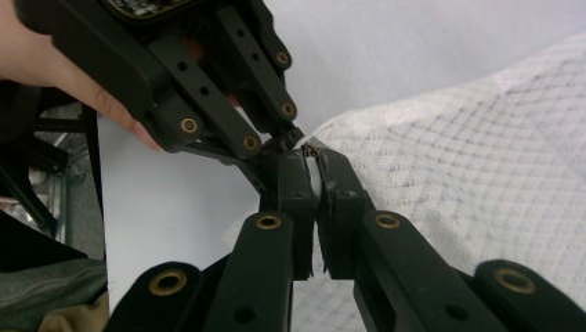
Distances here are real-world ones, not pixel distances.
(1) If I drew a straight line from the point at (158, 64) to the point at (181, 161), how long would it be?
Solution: 11.9 centimeters
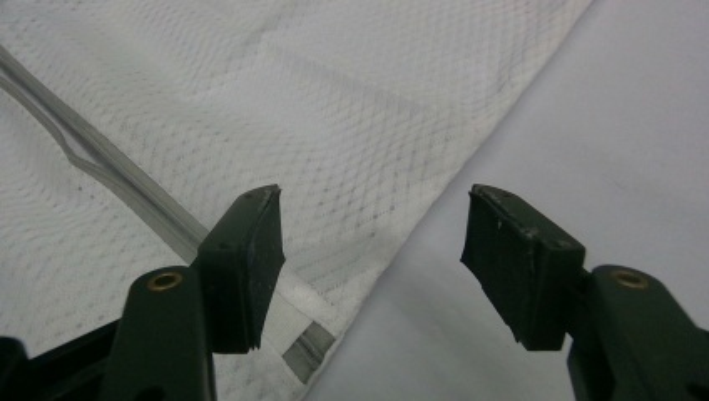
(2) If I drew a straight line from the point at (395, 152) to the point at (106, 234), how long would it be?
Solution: 13.2 centimeters
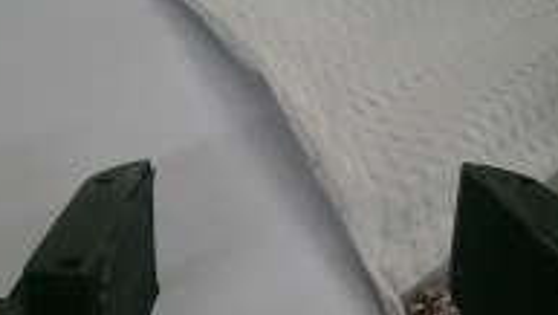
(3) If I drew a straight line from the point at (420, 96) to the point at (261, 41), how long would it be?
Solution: 5.1 centimeters
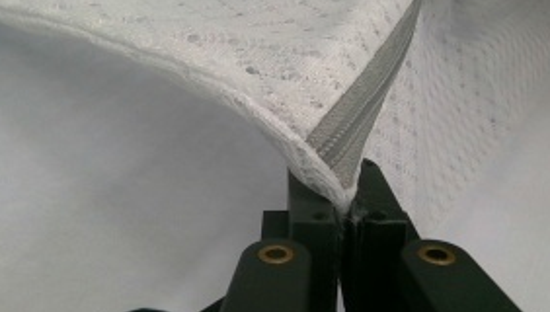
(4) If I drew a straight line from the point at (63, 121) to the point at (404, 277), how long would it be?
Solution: 10.5 centimeters
